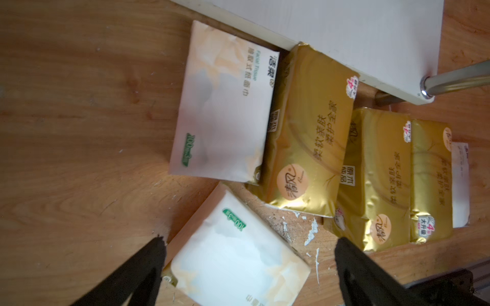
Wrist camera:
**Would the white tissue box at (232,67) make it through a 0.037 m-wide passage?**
no

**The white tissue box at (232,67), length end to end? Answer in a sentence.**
Measured along its longest side, the white tissue box at (232,67) is about 0.128 m.

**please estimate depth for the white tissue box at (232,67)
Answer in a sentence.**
The estimated depth of the white tissue box at (232,67) from the camera is 0.162 m.

